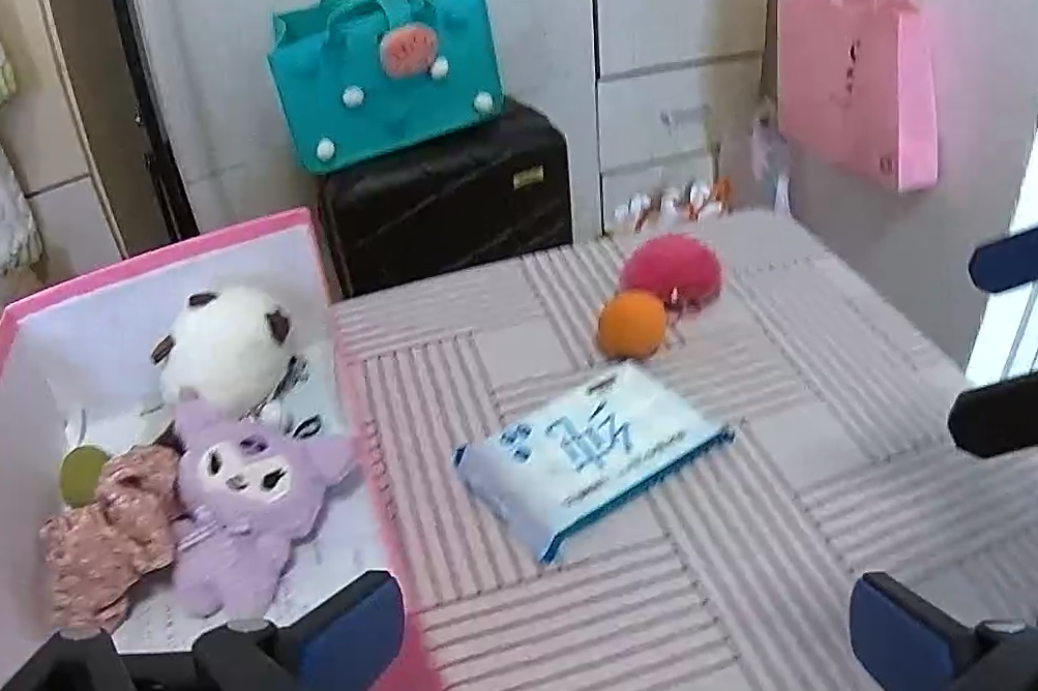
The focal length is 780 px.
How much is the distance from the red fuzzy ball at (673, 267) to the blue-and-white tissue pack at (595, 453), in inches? approx. 6.2in
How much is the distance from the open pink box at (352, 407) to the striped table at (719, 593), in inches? approx. 7.4in
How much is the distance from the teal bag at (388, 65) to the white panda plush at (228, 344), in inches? approx. 26.2in
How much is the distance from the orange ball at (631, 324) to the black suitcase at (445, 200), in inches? approx. 25.7in
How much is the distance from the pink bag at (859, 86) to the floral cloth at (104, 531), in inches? approx. 42.5in
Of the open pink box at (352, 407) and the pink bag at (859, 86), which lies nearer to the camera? the open pink box
